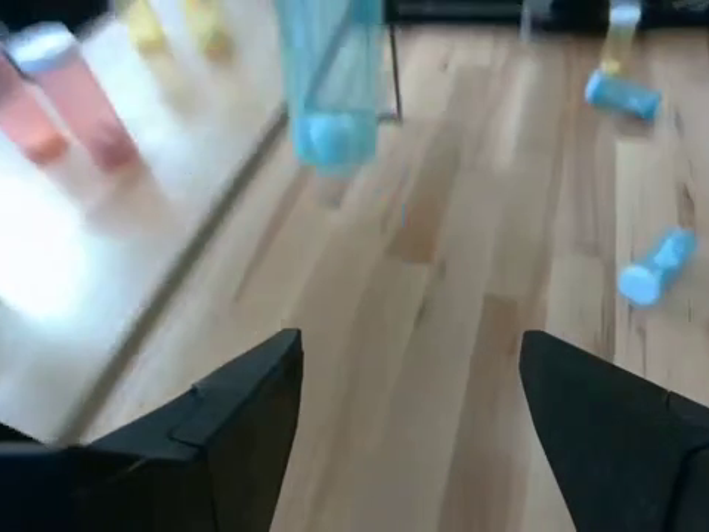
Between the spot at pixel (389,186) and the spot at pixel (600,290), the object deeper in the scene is the spot at pixel (389,186).
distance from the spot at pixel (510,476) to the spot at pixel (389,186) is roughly 0.257 metres
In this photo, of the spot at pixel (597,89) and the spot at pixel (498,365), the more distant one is the spot at pixel (597,89).
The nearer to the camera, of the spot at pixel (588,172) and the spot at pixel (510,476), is the spot at pixel (510,476).
